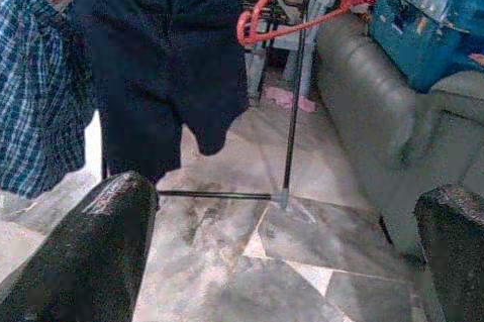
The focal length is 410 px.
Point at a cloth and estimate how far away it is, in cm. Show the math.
Pixel: (36, 108)
Edge pixels: (19, 194), (53, 8)
Size in pixels = √((53 - 19)² + (194 - 8)²) = 189 px
True size ≈ 28.0 cm
Depth = focal length × true size / size in pixels = 410 × 28.0 / 189 = 60.7 cm
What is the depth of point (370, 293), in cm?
108.2
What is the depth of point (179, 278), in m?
1.03
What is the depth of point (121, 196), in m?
0.08
